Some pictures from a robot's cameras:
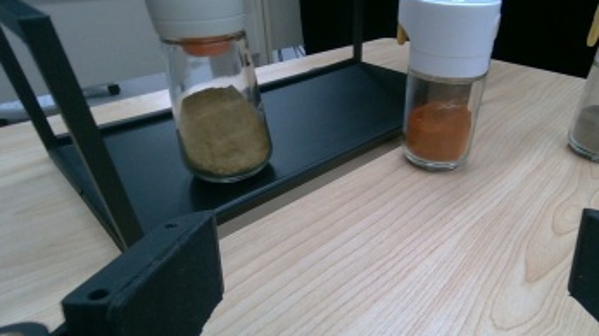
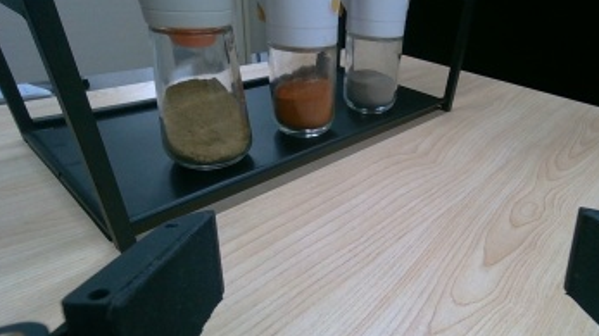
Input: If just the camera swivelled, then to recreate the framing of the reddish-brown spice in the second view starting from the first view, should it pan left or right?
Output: right
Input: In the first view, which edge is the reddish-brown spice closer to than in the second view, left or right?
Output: right
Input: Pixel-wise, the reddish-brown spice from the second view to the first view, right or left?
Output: right
